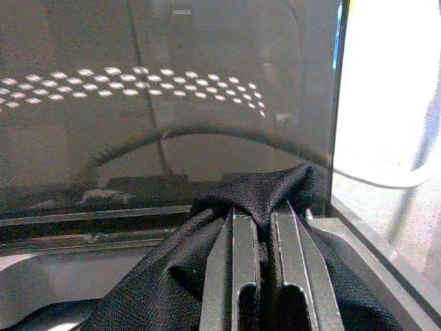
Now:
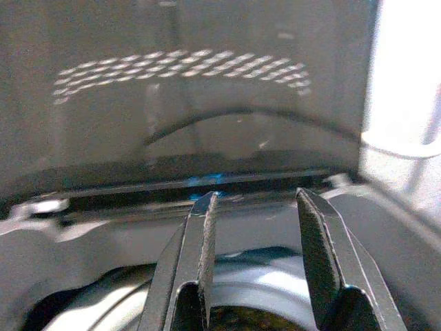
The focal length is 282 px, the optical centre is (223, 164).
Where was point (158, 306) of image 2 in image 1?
on the gripper
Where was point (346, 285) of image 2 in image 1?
on the gripper
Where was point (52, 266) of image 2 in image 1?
out of view
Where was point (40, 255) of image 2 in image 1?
out of view
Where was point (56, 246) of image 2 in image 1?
out of view
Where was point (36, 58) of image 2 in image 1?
out of view
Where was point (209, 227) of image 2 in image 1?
on the gripper
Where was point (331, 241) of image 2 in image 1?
on the gripper
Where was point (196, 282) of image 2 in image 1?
on the gripper
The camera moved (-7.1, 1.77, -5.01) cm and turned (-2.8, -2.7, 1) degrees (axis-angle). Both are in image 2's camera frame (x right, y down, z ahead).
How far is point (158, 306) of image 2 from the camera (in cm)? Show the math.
In image 1: it moves with the camera, so can't triangulate
Depth ≈ 6.5 cm
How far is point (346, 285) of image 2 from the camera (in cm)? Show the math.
In image 1: it moves with the camera, so can't triangulate
Depth ≈ 6.7 cm
